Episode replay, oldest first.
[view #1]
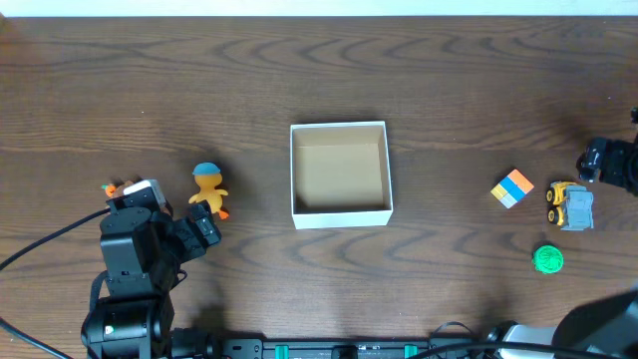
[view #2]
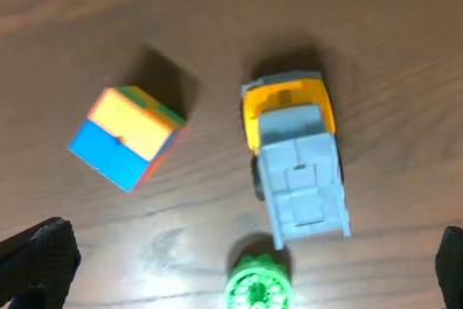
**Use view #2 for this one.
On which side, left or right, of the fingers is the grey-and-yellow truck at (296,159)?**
right

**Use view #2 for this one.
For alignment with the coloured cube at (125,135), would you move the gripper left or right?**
left

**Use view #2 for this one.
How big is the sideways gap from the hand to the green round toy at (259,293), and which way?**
5 mm to the right

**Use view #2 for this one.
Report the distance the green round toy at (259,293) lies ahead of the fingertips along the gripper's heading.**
123 mm

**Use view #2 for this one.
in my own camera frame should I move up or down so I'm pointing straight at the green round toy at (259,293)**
down

